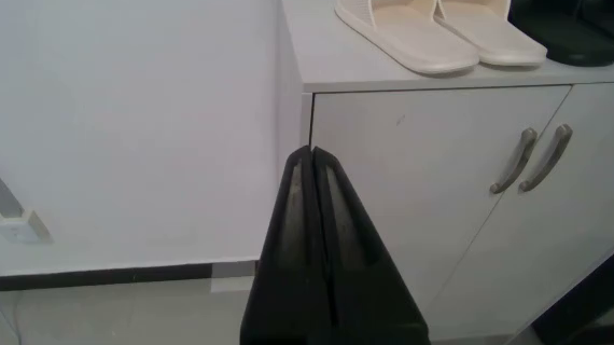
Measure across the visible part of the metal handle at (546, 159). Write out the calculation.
Physical size ≈ 7.9 cm
Opposite edges: (526, 191), (569, 127)
Apparent size = √((569 - 526)² + (191 - 127)²) = 77 px
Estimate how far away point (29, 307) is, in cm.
79.3
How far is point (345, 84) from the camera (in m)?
0.261
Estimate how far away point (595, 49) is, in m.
0.292
